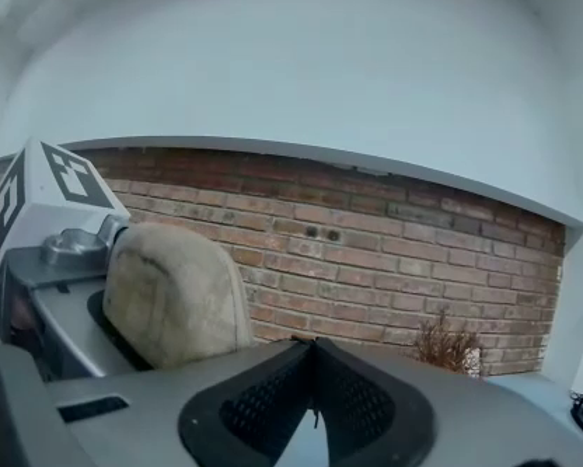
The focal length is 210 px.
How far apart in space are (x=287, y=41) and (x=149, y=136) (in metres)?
0.607

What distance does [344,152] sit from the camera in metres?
0.564

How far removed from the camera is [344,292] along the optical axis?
2.135 feet

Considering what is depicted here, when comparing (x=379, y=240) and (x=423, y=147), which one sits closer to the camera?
(x=423, y=147)

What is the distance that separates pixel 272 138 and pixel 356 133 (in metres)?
0.243

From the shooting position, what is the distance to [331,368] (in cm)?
8.8

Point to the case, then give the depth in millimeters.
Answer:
(173, 293), 70 millimeters

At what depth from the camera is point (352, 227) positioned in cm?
66.4

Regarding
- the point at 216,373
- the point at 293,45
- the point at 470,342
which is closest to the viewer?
the point at 216,373

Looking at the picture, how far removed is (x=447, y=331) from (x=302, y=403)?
75.7 cm

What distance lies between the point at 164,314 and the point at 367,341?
2.321 feet

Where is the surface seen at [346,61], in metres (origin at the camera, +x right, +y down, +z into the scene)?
(0.169, -0.580, 0.579)

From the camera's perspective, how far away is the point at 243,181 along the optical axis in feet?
2.427

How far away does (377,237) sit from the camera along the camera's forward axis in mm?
648

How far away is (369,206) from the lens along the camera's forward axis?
2.166 feet

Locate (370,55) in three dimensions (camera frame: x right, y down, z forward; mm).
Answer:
(253, -616, 568)

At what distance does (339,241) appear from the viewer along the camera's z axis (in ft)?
2.188
